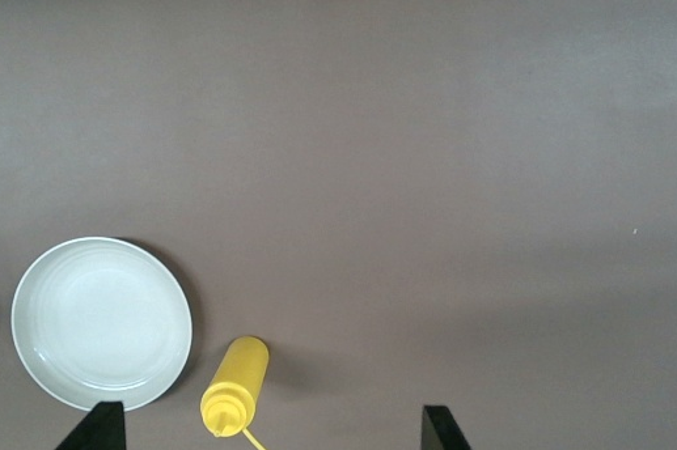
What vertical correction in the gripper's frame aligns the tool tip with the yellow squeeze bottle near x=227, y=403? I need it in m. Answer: down: 0.114 m
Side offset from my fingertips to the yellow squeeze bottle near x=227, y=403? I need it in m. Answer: left: 0.057 m
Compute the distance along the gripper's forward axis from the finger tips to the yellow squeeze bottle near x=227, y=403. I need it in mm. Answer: 251 mm
